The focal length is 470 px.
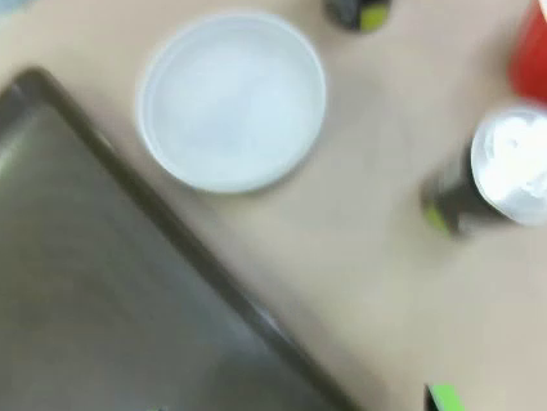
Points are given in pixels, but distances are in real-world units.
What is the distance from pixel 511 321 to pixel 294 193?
0.556 feet

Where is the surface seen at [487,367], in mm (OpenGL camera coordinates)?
(142, -106, -275)

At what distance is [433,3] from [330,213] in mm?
175

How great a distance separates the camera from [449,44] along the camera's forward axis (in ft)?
0.999

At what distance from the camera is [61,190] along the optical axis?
31.9 centimetres

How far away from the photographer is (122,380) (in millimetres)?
296

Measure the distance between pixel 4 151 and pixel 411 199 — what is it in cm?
30.9

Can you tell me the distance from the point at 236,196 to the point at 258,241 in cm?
3.3

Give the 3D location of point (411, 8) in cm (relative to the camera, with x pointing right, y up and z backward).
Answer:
(10.0, 14.5, -31.1)

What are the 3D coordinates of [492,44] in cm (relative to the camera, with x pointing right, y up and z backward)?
(15.8, 11.9, -30.1)

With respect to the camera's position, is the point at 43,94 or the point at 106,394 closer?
the point at 106,394

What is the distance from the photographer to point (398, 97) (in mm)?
304

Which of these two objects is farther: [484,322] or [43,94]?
[43,94]

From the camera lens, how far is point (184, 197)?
1.017ft

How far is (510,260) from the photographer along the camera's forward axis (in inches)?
11.09

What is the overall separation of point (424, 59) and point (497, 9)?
79mm

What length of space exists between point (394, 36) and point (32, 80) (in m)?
0.269

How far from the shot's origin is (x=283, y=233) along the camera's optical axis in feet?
0.984

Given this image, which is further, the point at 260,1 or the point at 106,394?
the point at 260,1

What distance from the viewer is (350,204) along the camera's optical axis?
0.298 m

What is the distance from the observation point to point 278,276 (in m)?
0.297
